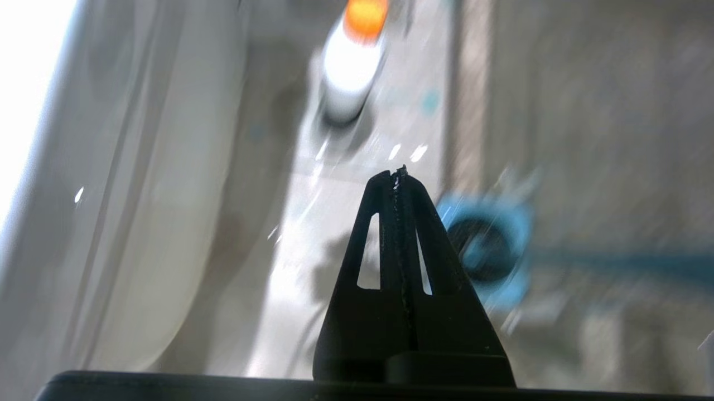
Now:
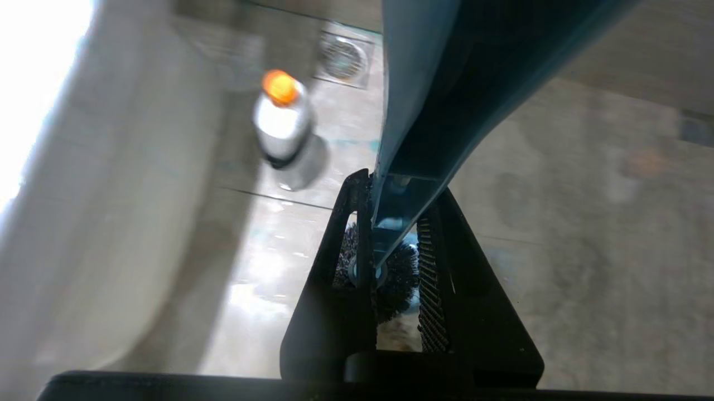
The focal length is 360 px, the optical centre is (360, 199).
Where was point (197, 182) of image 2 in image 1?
[221, 156]
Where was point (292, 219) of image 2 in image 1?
[335, 197]
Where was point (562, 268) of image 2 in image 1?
[646, 237]
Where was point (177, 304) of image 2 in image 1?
[211, 304]
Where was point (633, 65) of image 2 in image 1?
out of view
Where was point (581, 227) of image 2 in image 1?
[664, 190]
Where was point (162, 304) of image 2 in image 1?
[193, 304]
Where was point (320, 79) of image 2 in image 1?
hidden
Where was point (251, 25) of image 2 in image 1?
out of view
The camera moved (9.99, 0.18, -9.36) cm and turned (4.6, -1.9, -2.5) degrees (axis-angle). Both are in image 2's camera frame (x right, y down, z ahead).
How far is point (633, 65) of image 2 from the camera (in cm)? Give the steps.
Match in image 1: out of view, so can't triangulate
Depth by eye ≈ 62.4 cm
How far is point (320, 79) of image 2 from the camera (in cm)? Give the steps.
Match in image 1: hidden, so can't triangulate
Depth by eye ≈ 66.5 cm
